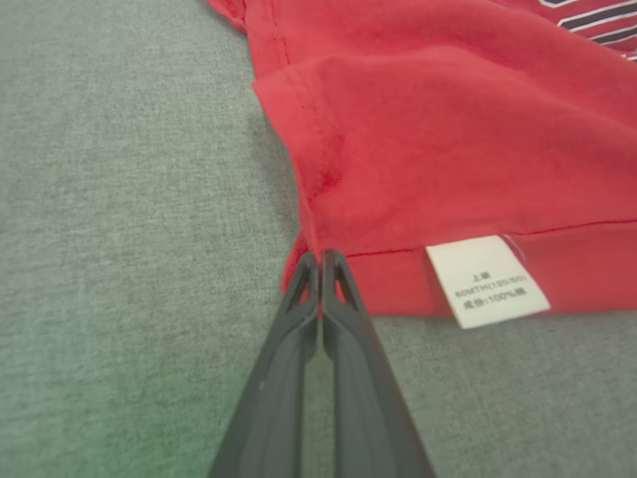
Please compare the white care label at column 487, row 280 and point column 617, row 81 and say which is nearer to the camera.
In the depth comparison of the white care label at column 487, row 280 and point column 617, row 81, the closer one is the white care label at column 487, row 280.
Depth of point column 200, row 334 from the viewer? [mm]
The range from the camera to point column 200, row 334 is 96 millimetres.
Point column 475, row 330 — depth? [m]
Point column 475, row 330 sits 0.112 metres from the camera.
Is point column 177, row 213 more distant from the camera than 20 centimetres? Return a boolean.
False
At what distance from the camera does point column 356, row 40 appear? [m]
Along the camera's viewing axis, point column 356, row 40 is 0.168 metres out.
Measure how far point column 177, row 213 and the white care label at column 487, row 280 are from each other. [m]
The real-world distance between point column 177, row 213 and the white care label at column 487, row 280 is approximately 0.107 metres.
